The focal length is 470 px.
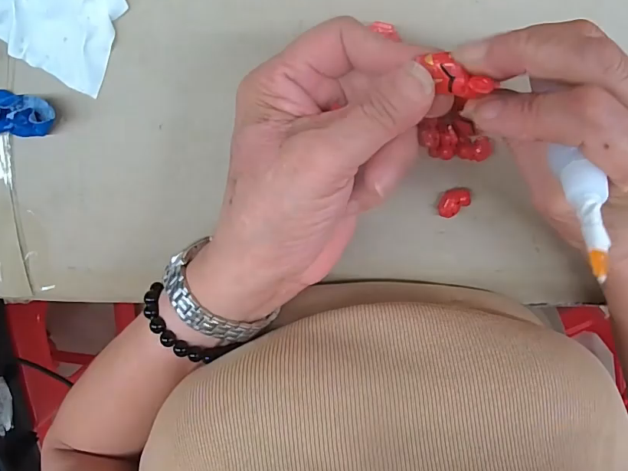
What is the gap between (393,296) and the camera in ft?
0.897

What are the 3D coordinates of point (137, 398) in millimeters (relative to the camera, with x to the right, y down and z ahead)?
(-95, 83, 226)

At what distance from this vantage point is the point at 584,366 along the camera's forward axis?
0.198m

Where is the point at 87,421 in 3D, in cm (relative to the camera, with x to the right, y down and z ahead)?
(-14.1, 10.7, 24.5)

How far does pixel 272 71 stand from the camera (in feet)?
0.578

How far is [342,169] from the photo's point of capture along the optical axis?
0.170m

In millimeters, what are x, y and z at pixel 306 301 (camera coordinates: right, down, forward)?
(-5, 38, 269)

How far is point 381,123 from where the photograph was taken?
17.1 centimetres

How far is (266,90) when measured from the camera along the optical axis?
0.581ft

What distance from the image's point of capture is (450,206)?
0.858ft

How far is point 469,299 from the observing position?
10.49 inches

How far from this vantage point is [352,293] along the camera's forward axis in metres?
0.273
